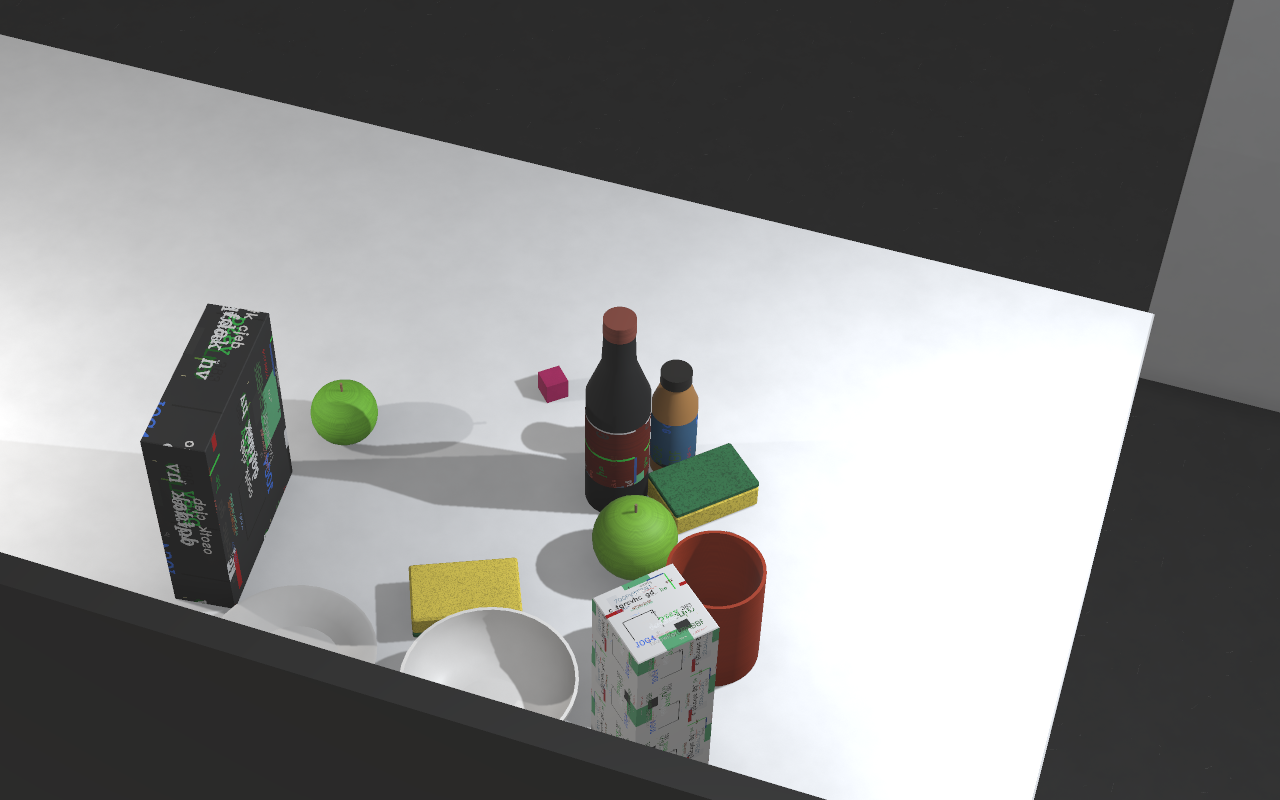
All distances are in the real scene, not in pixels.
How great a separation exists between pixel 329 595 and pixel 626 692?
1.167 feet

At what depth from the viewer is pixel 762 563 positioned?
71.20 inches

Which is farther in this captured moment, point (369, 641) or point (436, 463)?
point (436, 463)

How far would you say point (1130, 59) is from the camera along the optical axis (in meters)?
4.03

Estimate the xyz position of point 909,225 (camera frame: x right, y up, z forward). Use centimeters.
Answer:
(47.2, 30.5, 369.0)

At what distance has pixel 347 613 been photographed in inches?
74.01

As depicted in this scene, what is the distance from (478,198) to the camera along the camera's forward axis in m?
2.29

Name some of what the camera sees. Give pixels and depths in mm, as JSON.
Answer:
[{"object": "box", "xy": [654, 665], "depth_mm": 1625}, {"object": "sponge", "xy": [704, 487], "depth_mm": 1972}]

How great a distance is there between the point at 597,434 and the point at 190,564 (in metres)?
0.38

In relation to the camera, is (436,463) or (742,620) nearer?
(742,620)

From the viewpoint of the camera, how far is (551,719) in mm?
1118

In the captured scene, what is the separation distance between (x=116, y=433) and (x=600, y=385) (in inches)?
19.77

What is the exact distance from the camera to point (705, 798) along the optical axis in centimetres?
108.7

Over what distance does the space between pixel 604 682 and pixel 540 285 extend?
0.61 metres

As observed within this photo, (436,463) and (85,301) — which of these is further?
(85,301)

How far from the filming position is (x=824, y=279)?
7.267 feet

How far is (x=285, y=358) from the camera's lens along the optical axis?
2119 millimetres

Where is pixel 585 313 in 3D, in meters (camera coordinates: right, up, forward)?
(-0.056, 0.089, 2.172)
